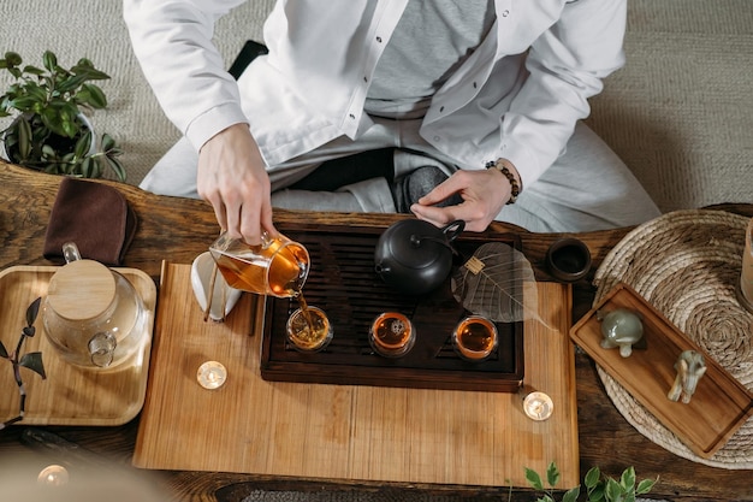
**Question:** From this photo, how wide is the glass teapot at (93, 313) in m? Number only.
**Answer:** 0.1

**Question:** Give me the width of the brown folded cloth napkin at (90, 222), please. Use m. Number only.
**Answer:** 0.1

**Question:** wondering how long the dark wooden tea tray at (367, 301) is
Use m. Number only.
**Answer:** 0.3

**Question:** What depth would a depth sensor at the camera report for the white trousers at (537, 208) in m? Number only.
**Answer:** 1.7

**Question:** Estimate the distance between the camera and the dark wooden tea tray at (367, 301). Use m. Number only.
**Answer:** 1.4

